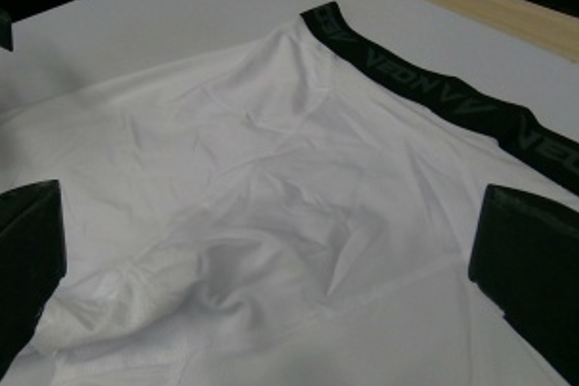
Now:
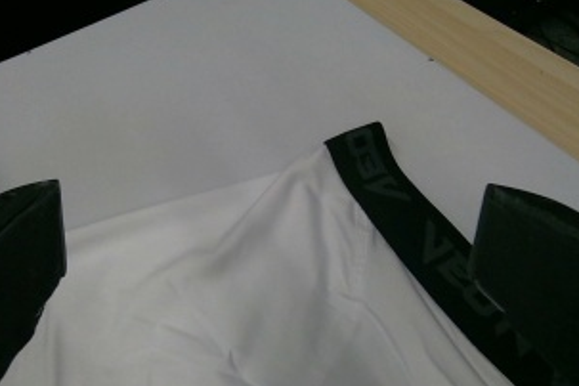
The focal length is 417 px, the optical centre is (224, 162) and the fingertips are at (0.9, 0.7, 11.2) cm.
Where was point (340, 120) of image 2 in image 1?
[309, 2]
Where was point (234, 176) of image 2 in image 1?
[233, 40]
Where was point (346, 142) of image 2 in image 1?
[314, 13]
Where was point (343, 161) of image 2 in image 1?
[312, 24]
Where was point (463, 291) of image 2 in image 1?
[392, 75]
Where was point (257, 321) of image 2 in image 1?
[254, 113]
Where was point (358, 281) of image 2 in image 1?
[326, 78]
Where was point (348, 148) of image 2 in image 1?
[315, 16]
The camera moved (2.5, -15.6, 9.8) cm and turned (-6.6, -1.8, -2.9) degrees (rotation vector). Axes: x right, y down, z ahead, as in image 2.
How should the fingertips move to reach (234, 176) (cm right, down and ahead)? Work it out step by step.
In image 1: (233, 40)
Lens distortion: small
Corrected for the turn = (233, 40) rotated by (6.6, 1.8, 2.9) degrees = (254, -13)
Parallax in y = -13 - 176 = -189 px
Pixels from centre = -13 - 162 = -175 px
Depth = (focal length × move down - pixels from centre × move ahead) / parallax = (417 × (-15.6) - (-175) × 9.8) / (-189) = (-6505.2 - (-1715)) / (-189) = -4790.2 / (-189) = 25.3 cm
Right of the camera = (x - centre x) × depth / focal length = (234 - 224) × 25.3 / 417 = 0.6 cm
Down from the camera = (y - centre y) × depth / focal length = (176 - 162) × 25.3 / 417 = 0.8 cm
Offset = (right, down, depth) - fingertips = (0.6, 0.8, 25.3) - (0.9, 0.7, 11.2) = (-0.3, 0.1, 14.1) cm
Between the fingers? no
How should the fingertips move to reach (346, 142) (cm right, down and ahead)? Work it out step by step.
In image 1: (314, 13)
Lens distortion: small
Corrected for the turn = (314, 13) rotated by (6.6, 1.8, 2.9) degrees = (342, -40)
Parallax in y = -40 - 142 = -182 px
Pixels from centre = -40 - 162 = -202 px
Depth = (focal length × move down - pixels from centre × move ahead) / parallax = (417 × (-15.6) - (-202) × 9.8) / (-182) = (-6505.2 - (-1979.6)) / (-182) = -4525.6 / (-182) = 24.9 cm
Right of the camera = (x - centre x) × depth / focal length = (346 - 224) × 24.9 / 417 = 7.3 cm
Down from the camera = (y - centre y) × depth / focal length = (142 - 162) × 24.9 / 417 = -1.2 cm
Offset = (right, down, depth) - fingertips = (7.3, -1.2, 24.9) - (0.9, 0.7, 11.2) = (6.4, -1.9, 13.7) cm
Between the fingers? no
